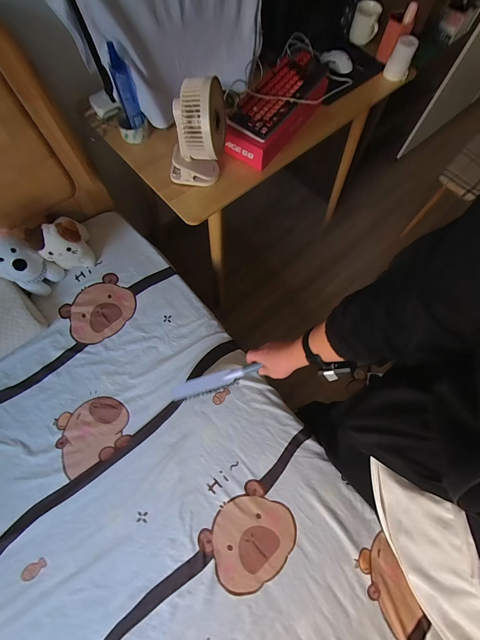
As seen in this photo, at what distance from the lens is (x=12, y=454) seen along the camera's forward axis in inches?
28.99

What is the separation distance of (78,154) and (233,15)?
55.4 centimetres

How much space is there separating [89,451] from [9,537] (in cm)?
23.9

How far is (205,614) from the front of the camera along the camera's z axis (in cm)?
63.5

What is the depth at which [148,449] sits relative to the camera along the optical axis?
753 mm

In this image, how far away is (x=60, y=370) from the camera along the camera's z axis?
0.819 meters

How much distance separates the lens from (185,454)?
753 millimetres

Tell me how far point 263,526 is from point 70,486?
0.506m

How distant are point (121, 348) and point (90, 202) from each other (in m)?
0.494

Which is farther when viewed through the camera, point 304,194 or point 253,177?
point 304,194

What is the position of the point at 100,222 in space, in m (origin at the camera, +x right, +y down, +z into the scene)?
(-0.471, -0.329, 0.942)

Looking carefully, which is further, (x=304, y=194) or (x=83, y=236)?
(x=304, y=194)

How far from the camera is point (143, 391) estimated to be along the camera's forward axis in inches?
31.68

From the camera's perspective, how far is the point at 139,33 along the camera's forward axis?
63.9 centimetres

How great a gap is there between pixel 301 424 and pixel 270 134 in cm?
77.4

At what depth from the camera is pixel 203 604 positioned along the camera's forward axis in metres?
0.641

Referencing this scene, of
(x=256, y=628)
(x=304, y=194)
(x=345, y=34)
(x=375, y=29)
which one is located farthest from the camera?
(x=304, y=194)

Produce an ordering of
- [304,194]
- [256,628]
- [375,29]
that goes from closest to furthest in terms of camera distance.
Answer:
[256,628], [375,29], [304,194]

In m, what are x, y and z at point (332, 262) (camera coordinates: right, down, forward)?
(0.454, -0.284, 1.368)

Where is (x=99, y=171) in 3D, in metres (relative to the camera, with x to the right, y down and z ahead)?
(-0.519, -0.548, 1.028)

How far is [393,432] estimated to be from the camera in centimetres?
36.6

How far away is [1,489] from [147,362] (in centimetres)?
46.6

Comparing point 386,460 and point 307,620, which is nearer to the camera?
point 386,460
